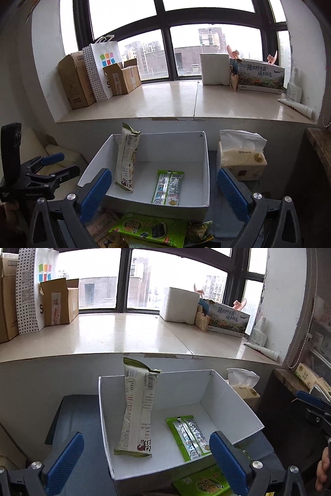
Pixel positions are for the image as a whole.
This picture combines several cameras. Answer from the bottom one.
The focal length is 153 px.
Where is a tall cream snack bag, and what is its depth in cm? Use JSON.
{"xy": [137, 412], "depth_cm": 27.0}
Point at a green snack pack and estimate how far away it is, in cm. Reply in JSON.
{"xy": [188, 437], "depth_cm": 32.1}
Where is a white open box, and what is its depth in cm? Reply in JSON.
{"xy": [232, 400], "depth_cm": 31.5}
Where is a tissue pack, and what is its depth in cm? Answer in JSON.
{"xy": [242, 383], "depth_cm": 38.5}
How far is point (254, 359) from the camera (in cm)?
49.4
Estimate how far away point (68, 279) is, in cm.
60.5
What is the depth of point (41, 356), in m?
0.321
